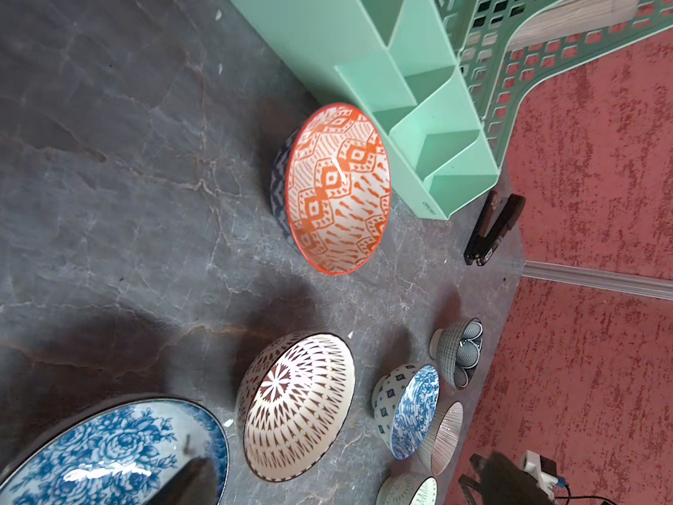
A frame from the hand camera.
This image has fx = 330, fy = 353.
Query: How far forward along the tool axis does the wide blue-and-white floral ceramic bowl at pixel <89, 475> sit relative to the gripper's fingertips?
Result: 6 centimeters.
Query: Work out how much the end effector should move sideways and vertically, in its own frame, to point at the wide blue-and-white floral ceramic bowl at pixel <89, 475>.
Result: 15 centimeters left, 9 centimeters down.
